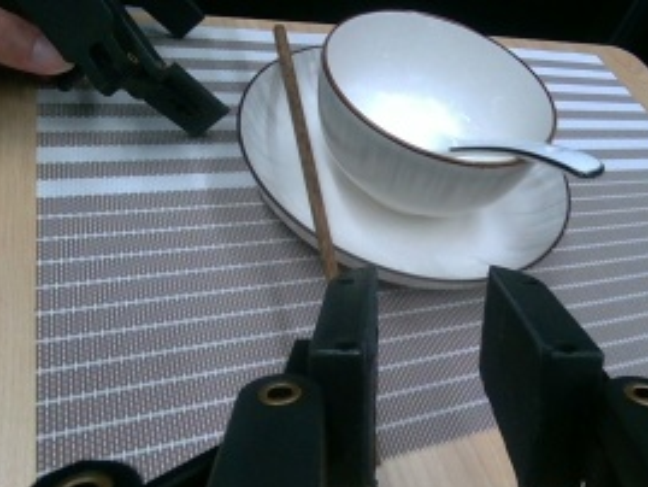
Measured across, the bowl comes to 4 inches.
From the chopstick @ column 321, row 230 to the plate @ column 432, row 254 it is 3 inches.
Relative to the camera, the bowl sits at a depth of 11 inches.
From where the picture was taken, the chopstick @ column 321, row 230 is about 9 inches away.
